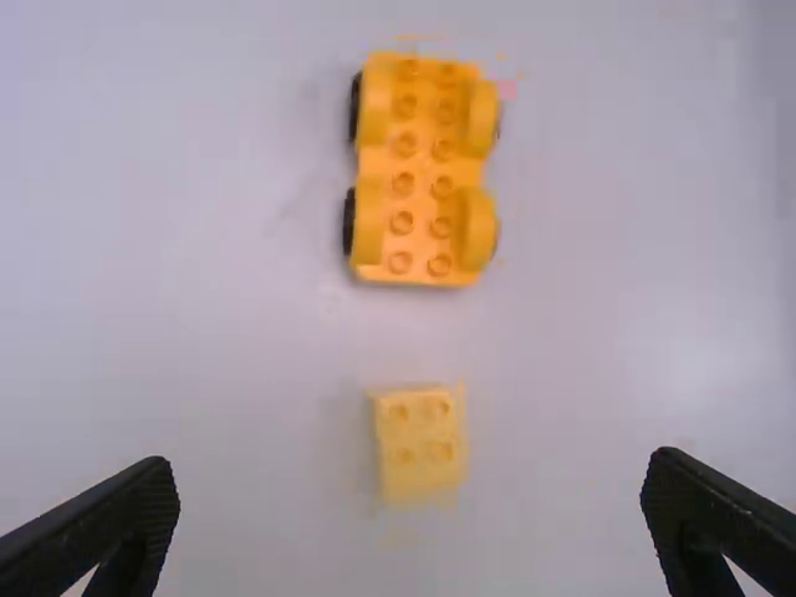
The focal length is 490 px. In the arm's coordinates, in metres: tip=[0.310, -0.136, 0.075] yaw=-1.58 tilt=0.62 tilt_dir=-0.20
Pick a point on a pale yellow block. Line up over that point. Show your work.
Pale yellow block: at (419, 443)
Where the gripper would land: (379, 429)
Offset right in the image ≈ 0.015 m
Offset up in the image ≈ -0.006 m
Image right, in the arm's axes = (cos(yaw), sin(yaw)) = (cos(-1.58), sin(-1.58)) = (-0.009, -1.000)
Image up, in the arm's axes = (-sin(yaw), cos(yaw)) = (1.000, -0.009)
Move = offset right × image right + offset up × image up = 0.015 × (-0.009, -1.000) + (-0.006) × (1.000, -0.009) = (-0.006, -0.015) m
Target = tip + move = (0.310, -0.136) + (-0.006, -0.015) = (0.304, -0.151) m
Distance to move = √((-0.006)² + (-0.015)²) = 0.016 m
Lined up before the move (within 0.02 m)? 0.016 < 0.02, so yes
